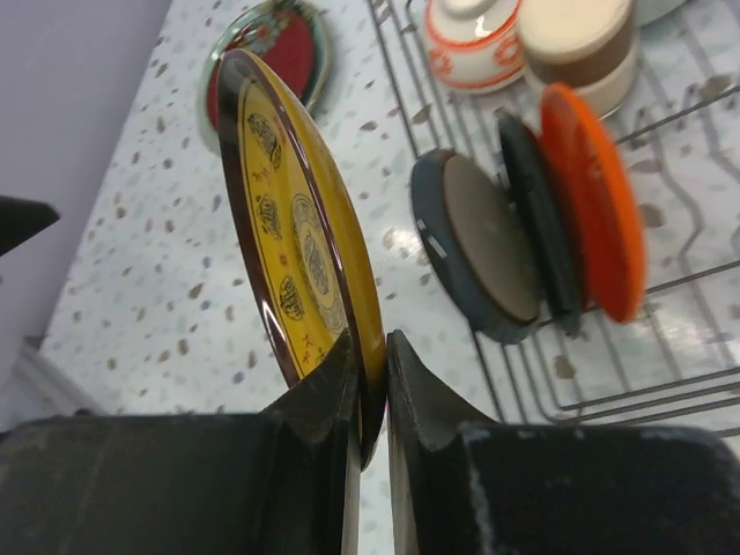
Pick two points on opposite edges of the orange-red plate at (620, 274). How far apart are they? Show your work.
Actual size ≈ 13.3 cm
Opposite edges: (562, 85), (633, 317)
Size in the image = √((633 - 562)² + (317 - 85)²) = 243 px
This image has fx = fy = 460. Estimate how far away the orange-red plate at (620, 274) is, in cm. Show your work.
Distance = focal length · actual size / size in the image = 460 · 13.3 / 243 = 25.2 cm
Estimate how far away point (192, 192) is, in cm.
57.1
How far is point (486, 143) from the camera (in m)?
0.40
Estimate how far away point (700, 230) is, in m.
0.31
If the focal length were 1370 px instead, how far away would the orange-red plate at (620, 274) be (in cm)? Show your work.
Distance = focal length · actual size / size in the image = 1370 · 13.3 / 243 = 75.0 cm
